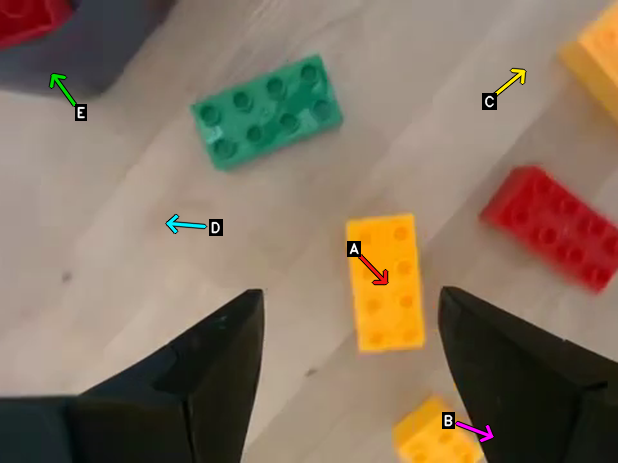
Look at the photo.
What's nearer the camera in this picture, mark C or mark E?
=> mark E
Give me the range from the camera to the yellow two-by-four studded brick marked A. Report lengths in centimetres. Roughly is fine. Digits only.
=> 19
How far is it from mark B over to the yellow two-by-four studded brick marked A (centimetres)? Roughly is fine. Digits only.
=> 11
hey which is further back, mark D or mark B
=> mark D
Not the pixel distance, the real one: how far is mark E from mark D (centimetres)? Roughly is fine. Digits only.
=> 8
